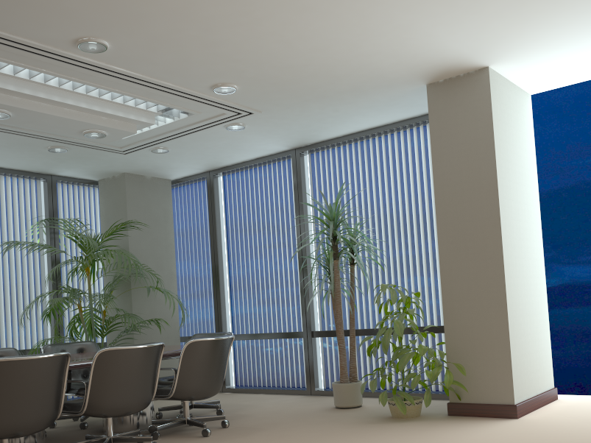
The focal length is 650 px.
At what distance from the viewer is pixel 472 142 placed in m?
5.78

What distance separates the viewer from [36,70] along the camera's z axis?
5.25 meters

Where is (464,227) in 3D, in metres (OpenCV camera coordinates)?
(1.50, 0.06, 5.76)

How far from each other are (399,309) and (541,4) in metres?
2.80

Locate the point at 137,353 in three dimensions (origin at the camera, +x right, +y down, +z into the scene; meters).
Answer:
(-1.20, 1.01, 4.91)

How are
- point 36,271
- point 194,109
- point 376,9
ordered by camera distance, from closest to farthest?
point 376,9 → point 194,109 → point 36,271

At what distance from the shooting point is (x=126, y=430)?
5946mm

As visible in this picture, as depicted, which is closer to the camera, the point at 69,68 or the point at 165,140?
the point at 69,68

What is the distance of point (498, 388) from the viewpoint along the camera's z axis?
5439 millimetres

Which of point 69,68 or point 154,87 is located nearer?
point 69,68

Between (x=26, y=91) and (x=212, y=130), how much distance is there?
84.2 inches

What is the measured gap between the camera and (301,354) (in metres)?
8.06

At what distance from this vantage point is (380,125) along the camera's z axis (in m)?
7.36

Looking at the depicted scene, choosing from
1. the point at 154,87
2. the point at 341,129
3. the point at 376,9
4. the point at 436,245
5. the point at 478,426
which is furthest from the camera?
the point at 341,129

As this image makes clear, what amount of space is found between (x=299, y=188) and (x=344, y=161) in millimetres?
657

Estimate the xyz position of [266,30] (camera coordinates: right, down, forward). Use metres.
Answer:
(-0.20, -1.35, 4.79)

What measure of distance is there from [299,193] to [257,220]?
891 millimetres

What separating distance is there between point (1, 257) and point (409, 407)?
5454 millimetres

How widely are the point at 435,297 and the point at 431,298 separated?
105mm

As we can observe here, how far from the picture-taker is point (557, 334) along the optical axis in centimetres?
2947

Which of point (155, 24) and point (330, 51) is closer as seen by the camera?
point (155, 24)

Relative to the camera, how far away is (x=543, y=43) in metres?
5.30

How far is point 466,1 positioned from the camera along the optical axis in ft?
14.8
